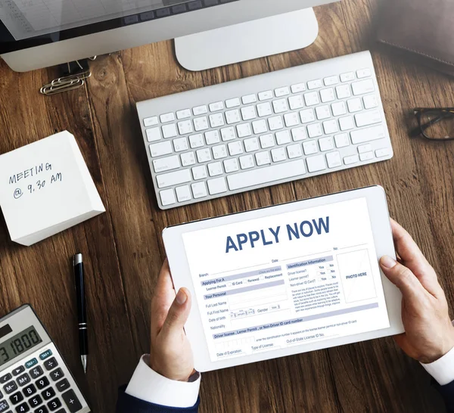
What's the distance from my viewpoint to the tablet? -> 28.7 inches.
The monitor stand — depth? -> 32.3 inches.
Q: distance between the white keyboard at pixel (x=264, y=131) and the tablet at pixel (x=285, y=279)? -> 7.2 inches.
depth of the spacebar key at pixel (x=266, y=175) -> 31.4 inches.
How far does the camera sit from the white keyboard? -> 31.5 inches.
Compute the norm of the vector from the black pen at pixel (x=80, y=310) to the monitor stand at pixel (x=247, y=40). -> 15.1 inches.
